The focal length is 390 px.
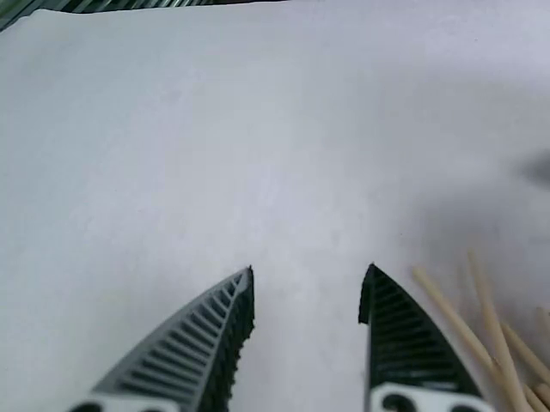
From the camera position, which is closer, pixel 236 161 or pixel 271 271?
pixel 271 271

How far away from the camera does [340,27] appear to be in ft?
1.178

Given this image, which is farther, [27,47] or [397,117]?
[27,47]

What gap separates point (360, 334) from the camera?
0.195 metres

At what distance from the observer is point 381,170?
0.253 meters

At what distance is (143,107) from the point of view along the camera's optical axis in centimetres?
33.8

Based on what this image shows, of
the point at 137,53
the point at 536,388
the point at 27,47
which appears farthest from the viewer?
the point at 27,47

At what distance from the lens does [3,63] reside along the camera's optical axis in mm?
435

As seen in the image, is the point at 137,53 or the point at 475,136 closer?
the point at 475,136

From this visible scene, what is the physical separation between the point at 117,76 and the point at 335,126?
226 millimetres

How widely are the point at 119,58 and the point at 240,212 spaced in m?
0.248

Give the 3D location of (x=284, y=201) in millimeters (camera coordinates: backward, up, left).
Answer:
(-252, 4, -6)

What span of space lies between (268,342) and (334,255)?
0.061 meters

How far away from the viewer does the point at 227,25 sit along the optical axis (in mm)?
396

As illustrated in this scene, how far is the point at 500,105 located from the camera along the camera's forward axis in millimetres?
269

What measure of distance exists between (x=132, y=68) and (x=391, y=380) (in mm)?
379

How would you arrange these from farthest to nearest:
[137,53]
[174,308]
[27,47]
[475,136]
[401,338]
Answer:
[27,47]
[137,53]
[475,136]
[174,308]
[401,338]

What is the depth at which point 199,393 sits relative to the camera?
0.080 meters

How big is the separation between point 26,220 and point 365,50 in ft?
0.981

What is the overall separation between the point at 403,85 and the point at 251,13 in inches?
7.59

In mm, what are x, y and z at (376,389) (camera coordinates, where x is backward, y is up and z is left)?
(-79, -37, -20)

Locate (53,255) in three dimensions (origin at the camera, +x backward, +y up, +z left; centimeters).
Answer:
(-25.8, -3.2, 14.7)

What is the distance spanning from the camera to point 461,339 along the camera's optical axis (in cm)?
18.6
